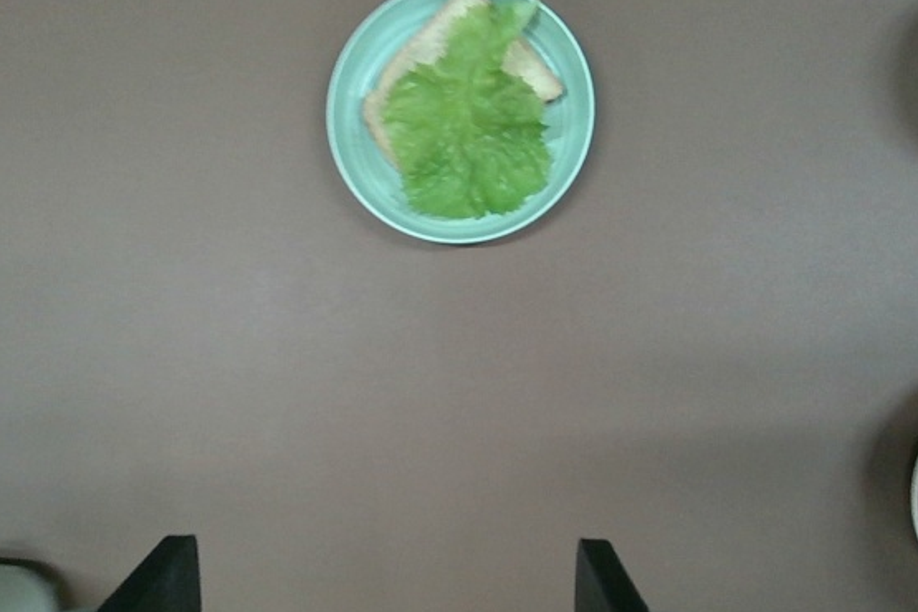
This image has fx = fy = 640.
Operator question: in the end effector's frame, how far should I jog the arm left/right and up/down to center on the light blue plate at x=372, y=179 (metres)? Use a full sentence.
To center the light blue plate at x=372, y=179 on the tool axis, the gripper moves 0.032 m left and 0.152 m up.
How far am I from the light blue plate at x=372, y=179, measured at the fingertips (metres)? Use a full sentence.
The gap from the gripper tips to the light blue plate at x=372, y=179 is around 0.377 m.
